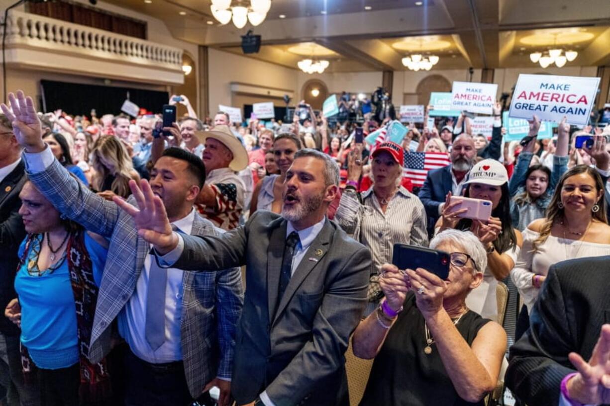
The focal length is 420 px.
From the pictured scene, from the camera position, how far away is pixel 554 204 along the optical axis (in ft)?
7.72

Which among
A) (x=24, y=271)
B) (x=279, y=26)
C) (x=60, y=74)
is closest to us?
(x=24, y=271)

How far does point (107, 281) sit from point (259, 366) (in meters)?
0.72

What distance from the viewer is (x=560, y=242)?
88.4 inches

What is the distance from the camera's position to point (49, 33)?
9391 mm

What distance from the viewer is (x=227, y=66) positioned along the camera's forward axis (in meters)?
16.1

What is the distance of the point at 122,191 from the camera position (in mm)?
2865

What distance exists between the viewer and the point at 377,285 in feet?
7.25

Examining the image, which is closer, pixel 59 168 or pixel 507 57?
pixel 59 168

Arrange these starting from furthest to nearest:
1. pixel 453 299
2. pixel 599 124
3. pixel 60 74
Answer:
pixel 60 74
pixel 599 124
pixel 453 299

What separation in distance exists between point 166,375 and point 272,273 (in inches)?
26.8

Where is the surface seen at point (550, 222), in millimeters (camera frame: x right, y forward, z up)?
(1335, 2311, -108)

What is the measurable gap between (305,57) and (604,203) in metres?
18.4

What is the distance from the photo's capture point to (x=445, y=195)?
3.23 meters

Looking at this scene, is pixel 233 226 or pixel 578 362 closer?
pixel 578 362

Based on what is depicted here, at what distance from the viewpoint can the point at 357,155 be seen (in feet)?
9.28

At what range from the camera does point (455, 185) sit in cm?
324

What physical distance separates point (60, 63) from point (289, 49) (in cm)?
980

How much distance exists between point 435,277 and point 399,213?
1.20 meters

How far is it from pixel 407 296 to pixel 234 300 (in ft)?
2.28

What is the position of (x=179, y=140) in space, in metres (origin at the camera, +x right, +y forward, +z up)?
(-0.84, 2.83, 0.41)

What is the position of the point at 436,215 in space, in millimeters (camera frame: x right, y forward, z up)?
(961, 3096, -91)
